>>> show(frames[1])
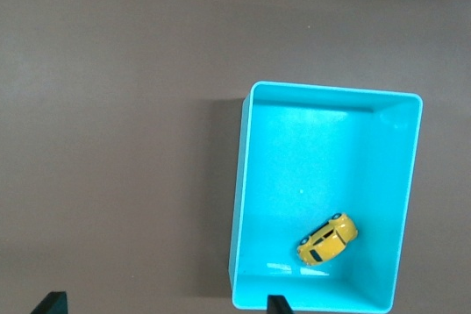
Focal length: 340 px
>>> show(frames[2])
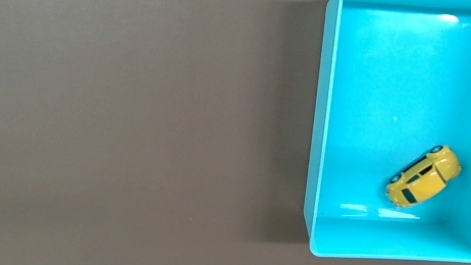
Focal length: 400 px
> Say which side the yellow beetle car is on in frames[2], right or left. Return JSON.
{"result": "right"}
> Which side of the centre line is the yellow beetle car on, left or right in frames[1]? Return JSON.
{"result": "right"}
